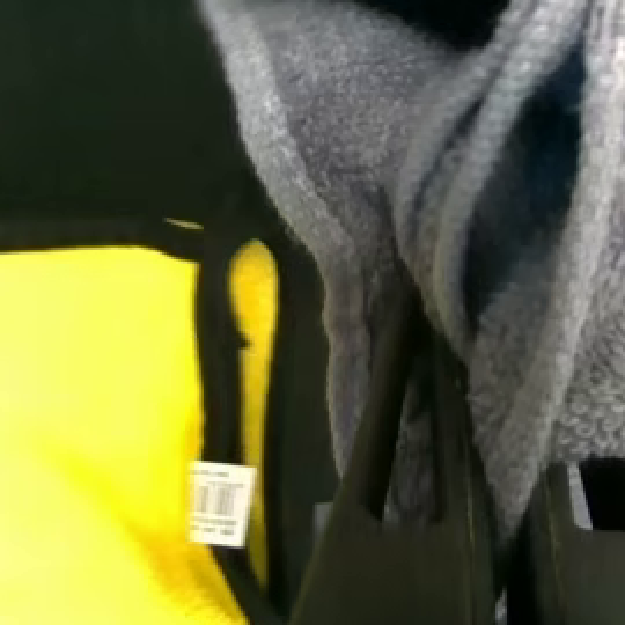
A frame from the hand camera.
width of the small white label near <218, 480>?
17 mm.

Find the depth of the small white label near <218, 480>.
220 mm.

